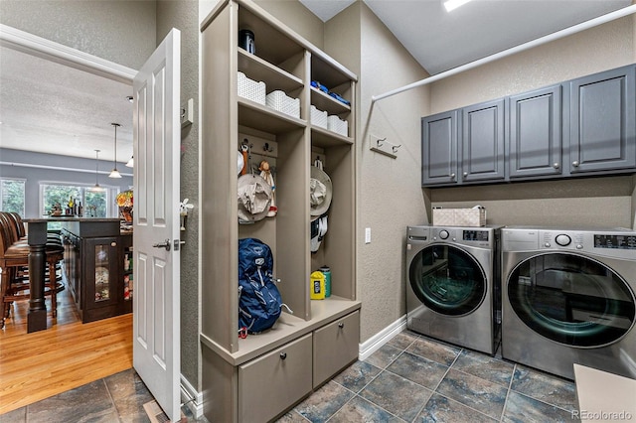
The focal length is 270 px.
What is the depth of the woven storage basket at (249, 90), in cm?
148.8
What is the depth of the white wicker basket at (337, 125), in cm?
202.1
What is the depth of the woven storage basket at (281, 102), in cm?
162.9
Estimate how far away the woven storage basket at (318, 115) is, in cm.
187.7
